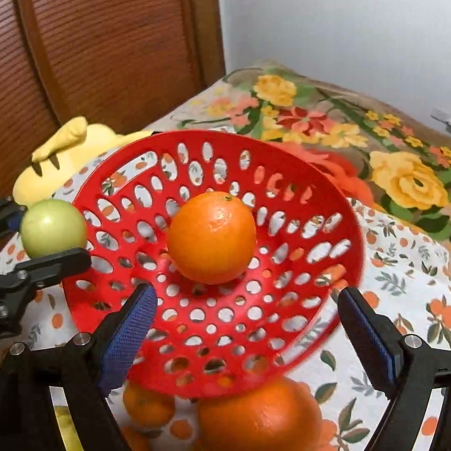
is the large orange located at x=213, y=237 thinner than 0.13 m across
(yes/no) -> yes
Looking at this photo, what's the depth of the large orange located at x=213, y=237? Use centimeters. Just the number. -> 19.8
